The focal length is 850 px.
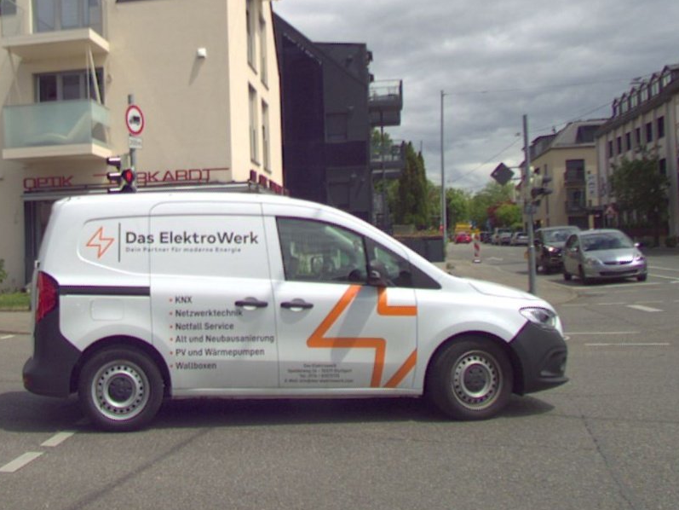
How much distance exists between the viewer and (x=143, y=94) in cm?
2108

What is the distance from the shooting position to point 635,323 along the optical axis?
13664 millimetres

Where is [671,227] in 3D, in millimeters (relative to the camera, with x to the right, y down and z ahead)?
(21272, -1873, 62074)

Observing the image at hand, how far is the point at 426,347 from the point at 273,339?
117 cm

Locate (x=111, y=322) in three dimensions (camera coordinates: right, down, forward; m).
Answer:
(-1.69, 0.50, 6.17)

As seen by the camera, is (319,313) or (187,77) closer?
(319,313)

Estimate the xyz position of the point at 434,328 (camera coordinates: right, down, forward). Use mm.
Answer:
(703, 555, 7019)

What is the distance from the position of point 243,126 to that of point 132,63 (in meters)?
3.72

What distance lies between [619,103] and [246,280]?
72935 mm

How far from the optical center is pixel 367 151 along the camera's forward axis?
38.9m

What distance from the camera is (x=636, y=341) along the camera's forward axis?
1141 centimetres

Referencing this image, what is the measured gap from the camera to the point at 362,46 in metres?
40.1

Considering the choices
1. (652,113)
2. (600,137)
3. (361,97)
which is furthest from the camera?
(600,137)

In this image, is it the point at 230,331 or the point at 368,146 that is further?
the point at 368,146

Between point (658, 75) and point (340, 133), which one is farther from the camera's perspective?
point (658, 75)

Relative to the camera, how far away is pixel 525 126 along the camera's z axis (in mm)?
21180

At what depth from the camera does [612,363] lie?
9285mm

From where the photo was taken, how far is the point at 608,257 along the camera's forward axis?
2607 centimetres

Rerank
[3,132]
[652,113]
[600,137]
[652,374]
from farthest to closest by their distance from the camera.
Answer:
1. [600,137]
2. [652,113]
3. [3,132]
4. [652,374]

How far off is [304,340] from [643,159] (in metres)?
57.5

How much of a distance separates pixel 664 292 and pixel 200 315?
15945 millimetres

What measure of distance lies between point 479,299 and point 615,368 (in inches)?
112

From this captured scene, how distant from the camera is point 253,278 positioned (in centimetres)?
645
